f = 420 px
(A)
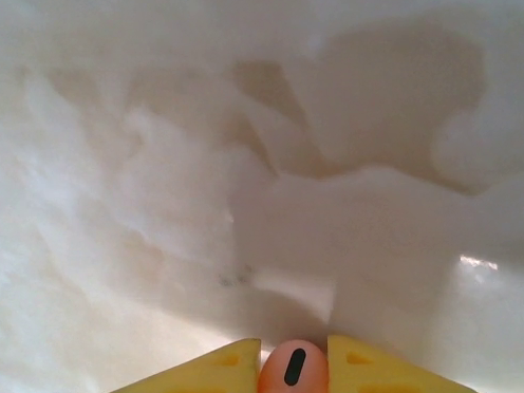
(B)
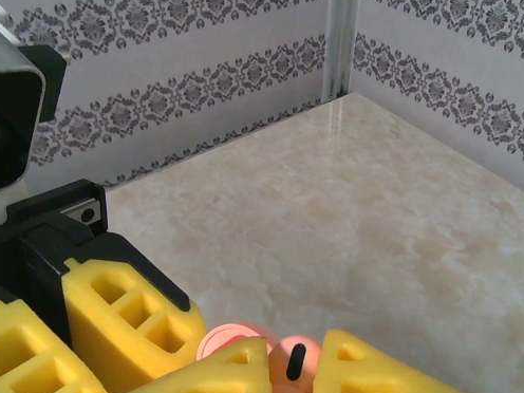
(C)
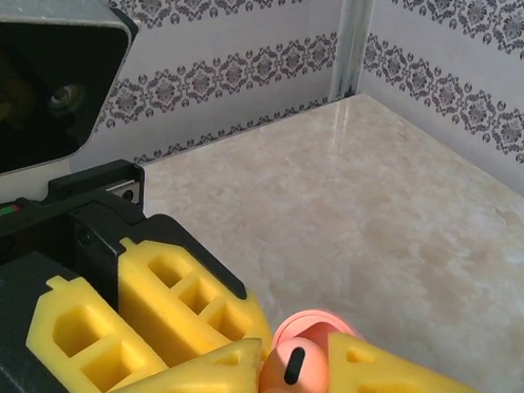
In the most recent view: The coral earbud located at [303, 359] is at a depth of 8 centimetres.
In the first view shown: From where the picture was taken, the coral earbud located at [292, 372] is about 8 centimetres away.
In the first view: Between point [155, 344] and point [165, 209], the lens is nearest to point [165, 209].
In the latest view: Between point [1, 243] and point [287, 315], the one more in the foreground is point [1, 243].
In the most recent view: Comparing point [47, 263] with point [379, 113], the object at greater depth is point [379, 113].
